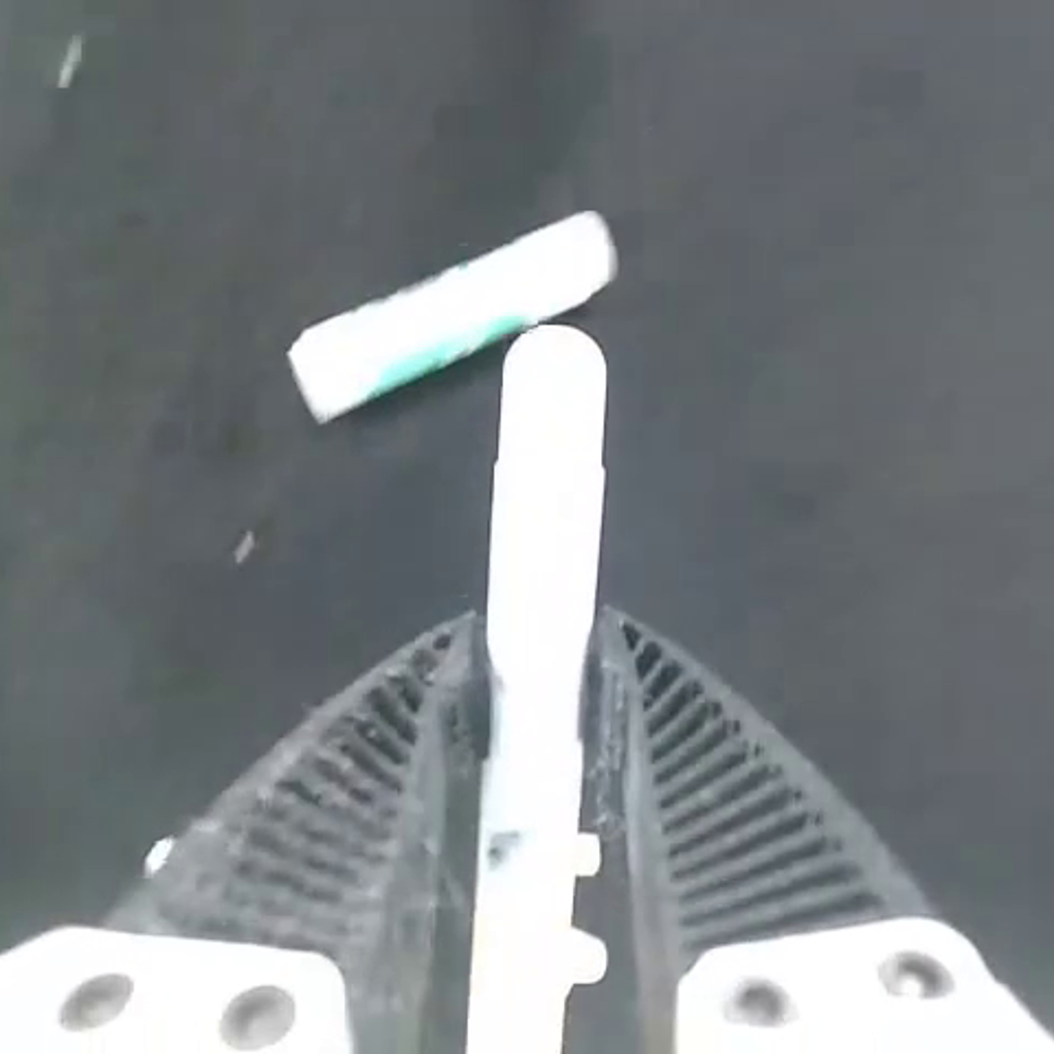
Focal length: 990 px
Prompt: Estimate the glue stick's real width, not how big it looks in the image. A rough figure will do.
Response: 2 cm

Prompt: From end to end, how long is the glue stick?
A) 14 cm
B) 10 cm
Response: B

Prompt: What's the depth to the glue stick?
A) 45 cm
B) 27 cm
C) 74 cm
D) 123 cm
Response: B

